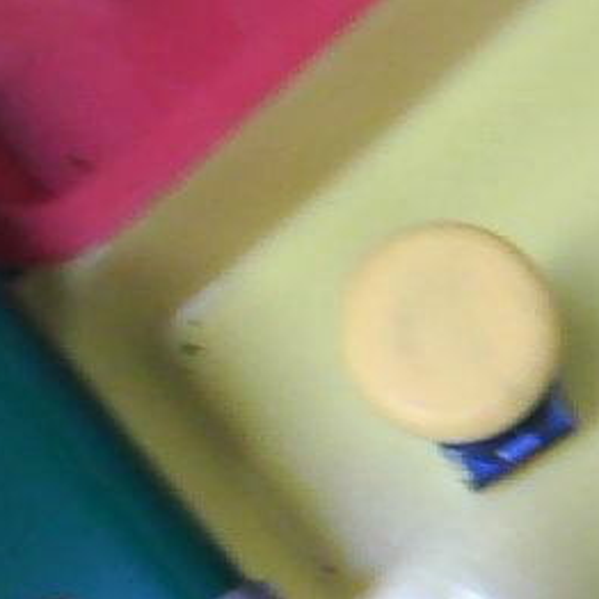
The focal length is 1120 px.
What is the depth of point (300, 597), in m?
0.251
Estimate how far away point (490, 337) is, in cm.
19.0
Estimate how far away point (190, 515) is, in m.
0.208
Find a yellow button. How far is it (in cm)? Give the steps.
Pixel: (453, 332)
Edge pixels: (451, 225), (451, 442)
Span in pixels = 442 - 225 = 217 px
Actual span: about 3.8 cm
Depth = focal length * actual span / span in pixels = 1120 * 3.8 / 217 = 19.6 cm
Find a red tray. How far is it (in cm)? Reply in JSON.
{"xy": [46, 101], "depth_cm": 29.7}
